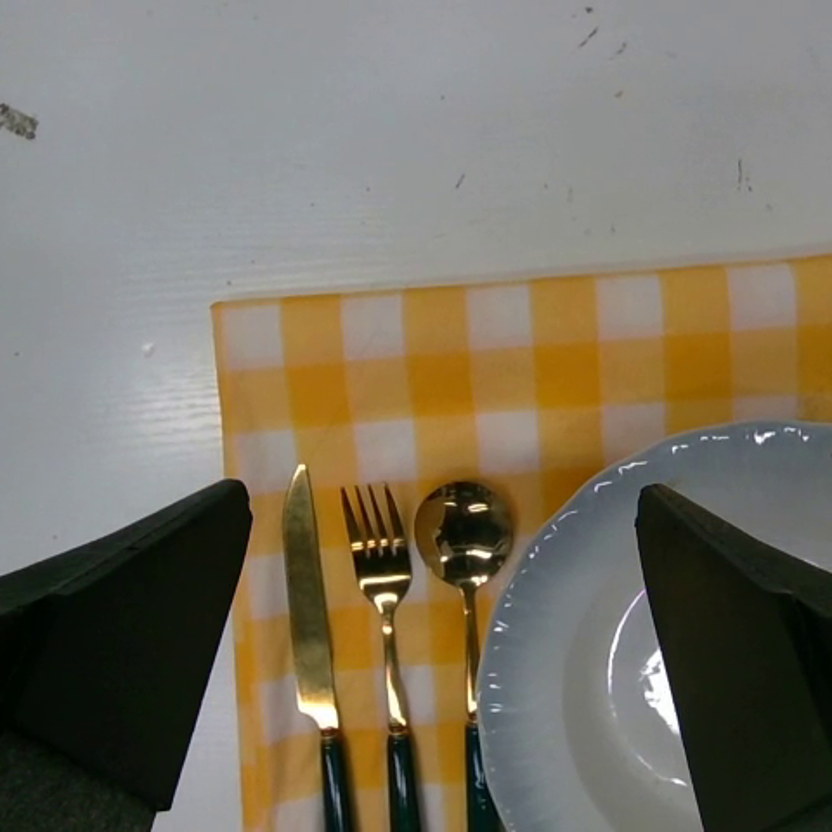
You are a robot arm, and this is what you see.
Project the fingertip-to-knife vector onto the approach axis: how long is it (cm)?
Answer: The along-axis distance from the fingertips to the knife works out to 3.1 cm.
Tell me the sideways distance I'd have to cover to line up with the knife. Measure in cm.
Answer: The lateral move that lines the hand up with the knife is 6.0 cm to the left.
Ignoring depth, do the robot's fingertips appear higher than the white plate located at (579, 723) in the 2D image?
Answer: Yes.
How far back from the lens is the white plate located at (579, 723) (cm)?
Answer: Seen from the camera, the white plate lies at a depth of 26.0 cm.
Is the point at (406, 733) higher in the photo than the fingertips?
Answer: No.
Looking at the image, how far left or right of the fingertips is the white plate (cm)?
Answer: The arm's lateral step to align the jaws with the white plate is 5.0 cm to the right.
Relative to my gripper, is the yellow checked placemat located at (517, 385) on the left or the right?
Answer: To bring the tool in line with the yellow checked placemat, nudge it right.
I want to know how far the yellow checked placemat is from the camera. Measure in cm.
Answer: The yellow checked placemat is at a depth of 27.3 cm.
